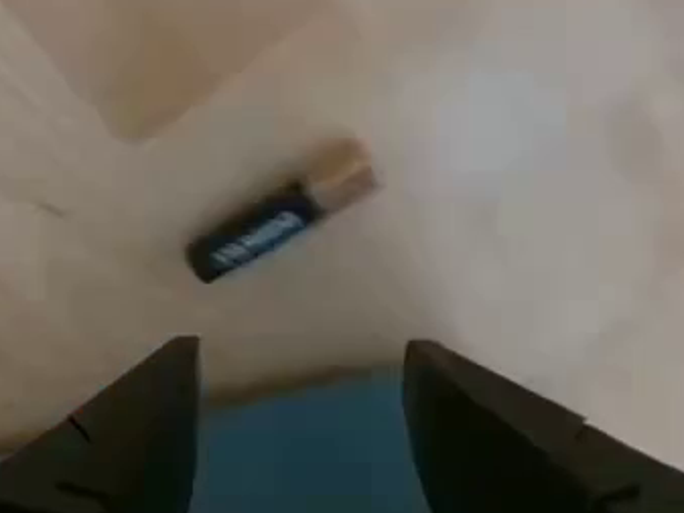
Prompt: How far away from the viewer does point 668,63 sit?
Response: ~14.0 cm.

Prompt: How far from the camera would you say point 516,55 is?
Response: ~13.3 cm.

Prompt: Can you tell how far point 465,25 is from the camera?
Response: ~12.7 cm.

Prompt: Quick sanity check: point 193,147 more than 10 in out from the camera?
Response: No.

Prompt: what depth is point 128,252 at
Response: ~14.1 cm.

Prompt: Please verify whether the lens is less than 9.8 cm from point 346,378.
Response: No.

